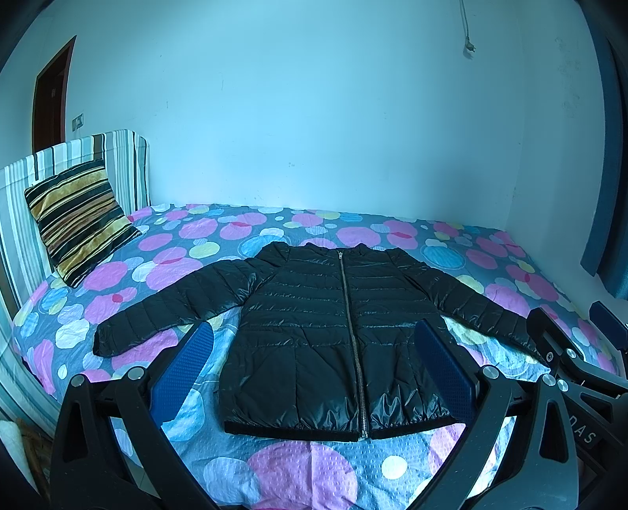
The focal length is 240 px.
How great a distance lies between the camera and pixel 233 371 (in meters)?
0.324

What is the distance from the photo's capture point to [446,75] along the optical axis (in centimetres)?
69.9

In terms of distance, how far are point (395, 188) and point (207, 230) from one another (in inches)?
30.49

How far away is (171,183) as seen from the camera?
1.034 meters

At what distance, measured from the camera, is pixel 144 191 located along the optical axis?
998 mm

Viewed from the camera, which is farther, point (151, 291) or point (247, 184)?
point (247, 184)

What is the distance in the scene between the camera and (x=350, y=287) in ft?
1.815

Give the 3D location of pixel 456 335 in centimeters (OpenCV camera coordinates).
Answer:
(29.9, 17.0, 42.8)

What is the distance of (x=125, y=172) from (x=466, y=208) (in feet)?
5.271

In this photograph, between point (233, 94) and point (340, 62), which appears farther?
point (233, 94)

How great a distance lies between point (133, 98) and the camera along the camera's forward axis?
80.7cm

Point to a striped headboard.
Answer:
(22, 204)

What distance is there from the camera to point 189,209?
1.003 metres

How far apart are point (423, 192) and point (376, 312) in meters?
0.722

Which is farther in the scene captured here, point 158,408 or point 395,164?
point 395,164

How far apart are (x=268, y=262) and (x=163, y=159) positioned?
87.7 centimetres

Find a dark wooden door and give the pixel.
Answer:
(52, 93)

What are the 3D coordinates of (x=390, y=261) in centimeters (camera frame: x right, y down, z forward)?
(21.0, 1.7, 64.8)

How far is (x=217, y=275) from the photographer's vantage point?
0.529 metres
